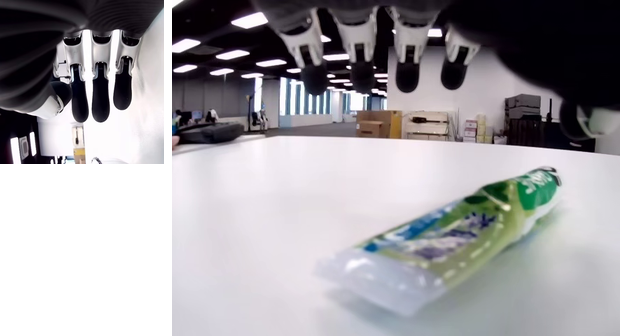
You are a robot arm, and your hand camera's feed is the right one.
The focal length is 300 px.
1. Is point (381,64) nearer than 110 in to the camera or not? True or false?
false
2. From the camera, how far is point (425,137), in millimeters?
around 5148 mm
